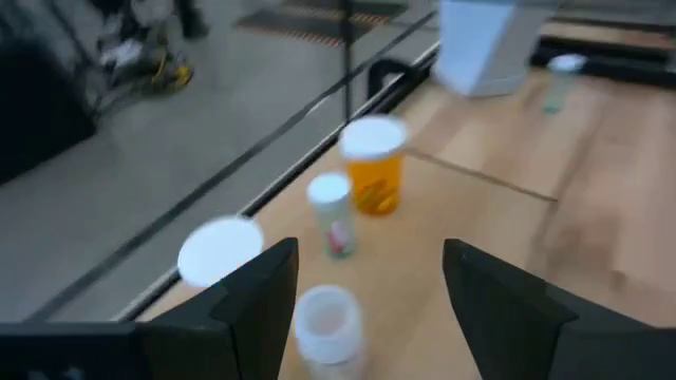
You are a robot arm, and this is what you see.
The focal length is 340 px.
What is the fingertip distance to the small bottle at pixel (330, 186)? I need it in inches.
Answer:
4.2 in
How far should the end effector advance along its axis to be level with the white cap at pixel (222, 246)? I need it in inches.
Answer:
2.5 in
Which way is the white cap at pixel (222, 246) from the fingertips, left or right, and how far? I need it in inches.
Answer:
2.9 in to the left
